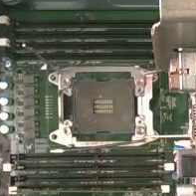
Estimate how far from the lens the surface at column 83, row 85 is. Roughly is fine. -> Somewhere near 383 mm.
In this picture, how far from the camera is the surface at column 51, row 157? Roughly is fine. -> Somewhere near 381 mm.
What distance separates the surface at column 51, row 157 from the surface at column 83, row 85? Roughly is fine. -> Roughly 75 mm.
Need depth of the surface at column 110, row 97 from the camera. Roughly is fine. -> 379 mm, roughly.
